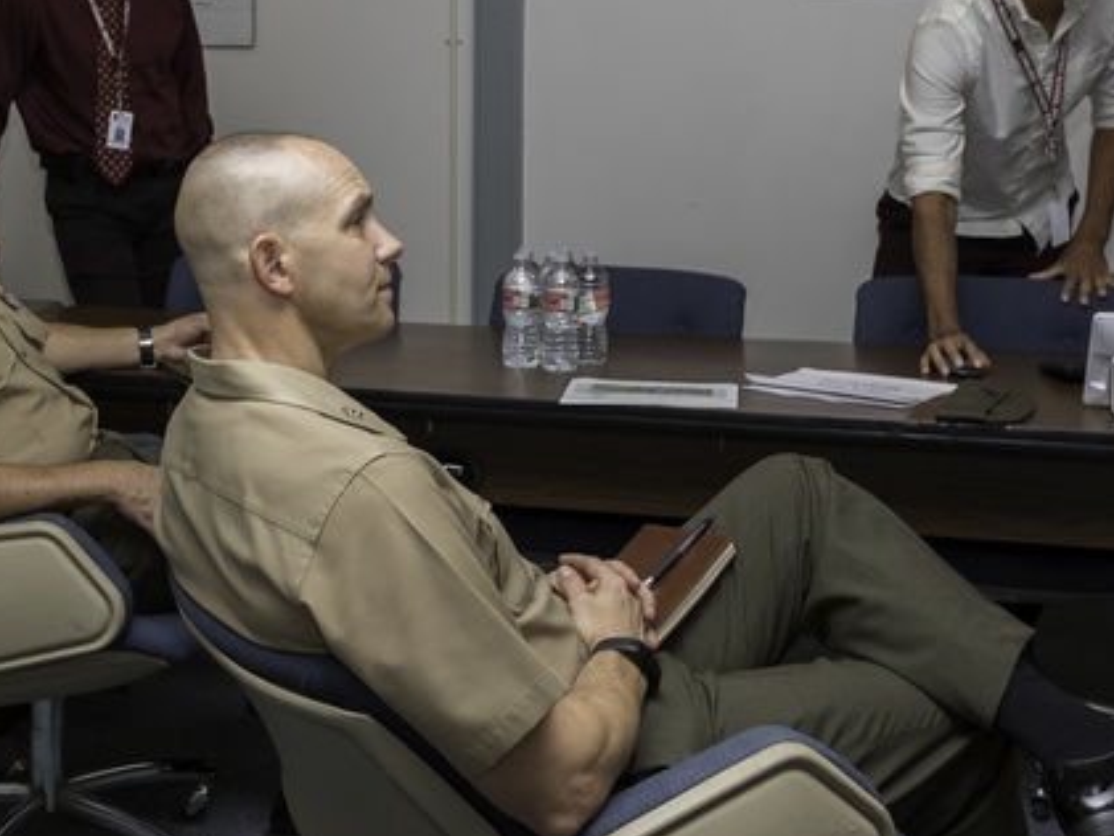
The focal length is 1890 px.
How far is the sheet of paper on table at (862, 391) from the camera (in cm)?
312.7
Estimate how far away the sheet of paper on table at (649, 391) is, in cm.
309.4
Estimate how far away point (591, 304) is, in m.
3.51
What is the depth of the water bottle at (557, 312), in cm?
345.3
